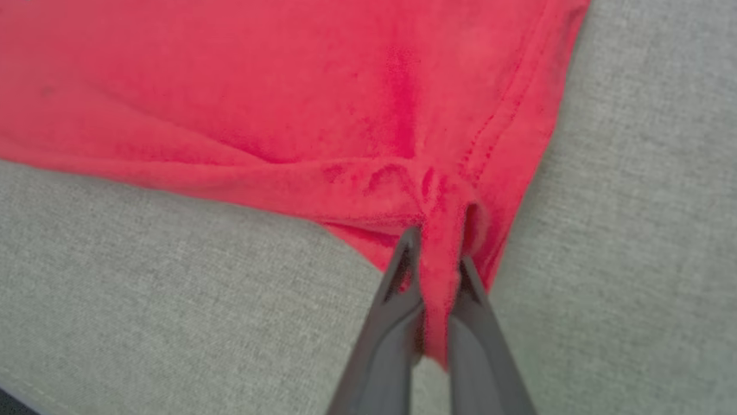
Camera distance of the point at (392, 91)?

roughly 14.8 centimeters

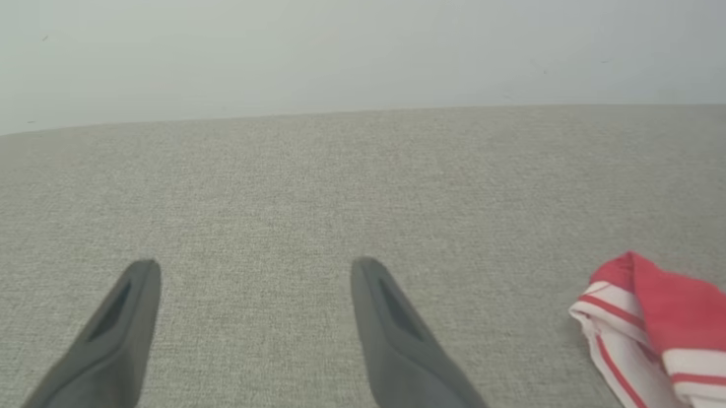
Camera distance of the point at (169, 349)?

roughly 20.5 centimeters

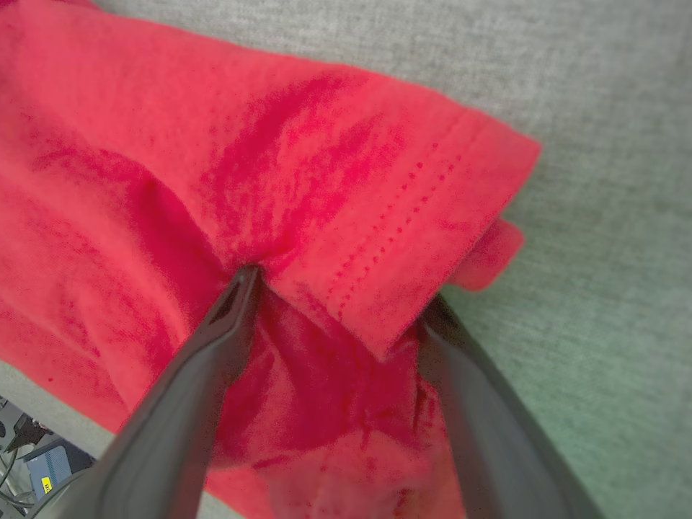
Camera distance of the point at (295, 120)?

roughly 9.1 centimeters

